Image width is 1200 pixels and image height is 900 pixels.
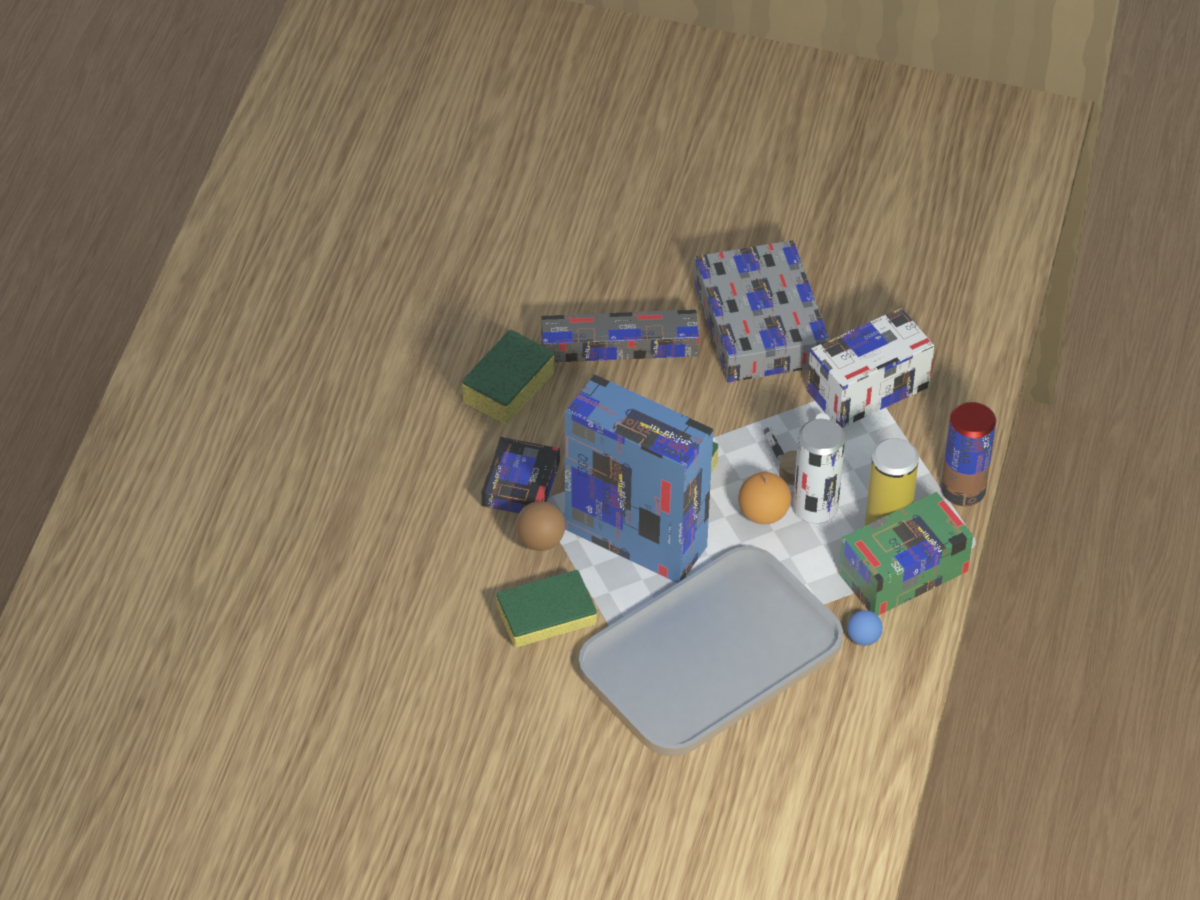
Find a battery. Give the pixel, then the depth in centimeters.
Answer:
(773,442), 414.9 centimeters

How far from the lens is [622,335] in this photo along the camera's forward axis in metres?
4.220

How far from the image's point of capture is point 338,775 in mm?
3859

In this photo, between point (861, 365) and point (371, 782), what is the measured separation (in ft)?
2.550

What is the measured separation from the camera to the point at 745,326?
4217 millimetres

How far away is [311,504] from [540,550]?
0.916 feet

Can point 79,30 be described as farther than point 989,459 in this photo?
Yes

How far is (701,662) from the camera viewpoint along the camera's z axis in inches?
155.70

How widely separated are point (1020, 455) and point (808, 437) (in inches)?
39.56

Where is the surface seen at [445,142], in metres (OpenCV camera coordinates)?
(-0.196, -0.390, 4.472)

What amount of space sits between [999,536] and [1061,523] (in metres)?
0.090

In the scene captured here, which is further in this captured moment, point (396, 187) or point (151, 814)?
point (396, 187)

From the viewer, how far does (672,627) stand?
398.5 centimetres

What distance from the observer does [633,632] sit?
3.980 meters

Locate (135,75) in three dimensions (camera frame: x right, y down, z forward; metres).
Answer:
(-0.711, -0.574, 5.397)

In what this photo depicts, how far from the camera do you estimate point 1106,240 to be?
204.55 inches

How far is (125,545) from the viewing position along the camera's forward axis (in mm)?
4058
